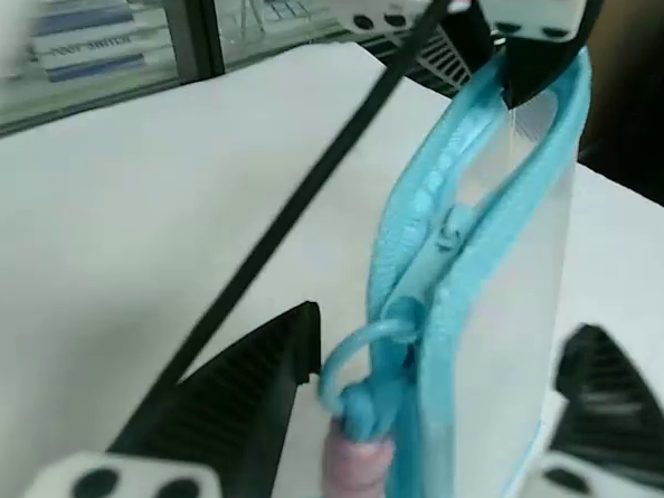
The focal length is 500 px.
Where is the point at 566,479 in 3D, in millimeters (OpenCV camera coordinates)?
(34, 33, 72)

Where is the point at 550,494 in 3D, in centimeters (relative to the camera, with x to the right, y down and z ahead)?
(3.1, 3.4, 7.0)

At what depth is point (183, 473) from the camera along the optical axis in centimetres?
7.6

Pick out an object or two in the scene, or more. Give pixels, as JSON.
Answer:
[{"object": "pink bead", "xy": [354, 462]}]

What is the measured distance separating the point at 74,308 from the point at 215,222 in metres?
0.115

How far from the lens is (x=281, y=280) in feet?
1.178

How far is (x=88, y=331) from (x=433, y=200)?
0.272m

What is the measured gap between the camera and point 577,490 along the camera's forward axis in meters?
0.070

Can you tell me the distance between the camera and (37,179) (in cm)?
44.0

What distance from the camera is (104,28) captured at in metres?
0.680

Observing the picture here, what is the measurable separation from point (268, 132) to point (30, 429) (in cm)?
31.5

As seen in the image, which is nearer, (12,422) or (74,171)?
(12,422)

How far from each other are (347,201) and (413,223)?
0.283 metres

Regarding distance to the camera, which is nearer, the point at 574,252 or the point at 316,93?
the point at 574,252

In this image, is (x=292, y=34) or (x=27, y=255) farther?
(x=292, y=34)

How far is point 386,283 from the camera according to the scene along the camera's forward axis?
135 mm

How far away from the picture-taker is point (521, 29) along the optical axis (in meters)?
0.123

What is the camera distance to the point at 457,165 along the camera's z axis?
0.144 m
